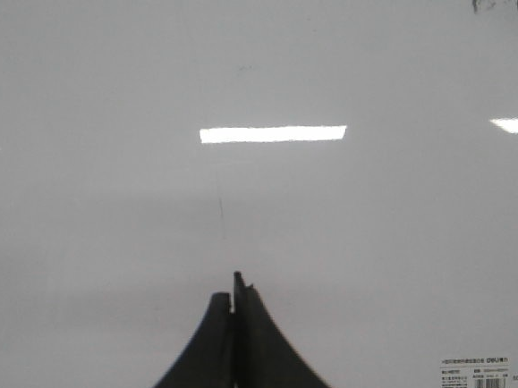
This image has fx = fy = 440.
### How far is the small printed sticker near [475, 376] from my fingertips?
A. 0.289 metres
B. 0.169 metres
A

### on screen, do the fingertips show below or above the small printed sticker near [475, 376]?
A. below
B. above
B

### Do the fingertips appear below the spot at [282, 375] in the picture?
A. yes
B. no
B

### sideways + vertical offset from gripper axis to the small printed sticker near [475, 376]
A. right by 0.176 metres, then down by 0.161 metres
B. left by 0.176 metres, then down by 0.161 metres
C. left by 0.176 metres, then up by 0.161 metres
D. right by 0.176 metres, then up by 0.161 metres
A

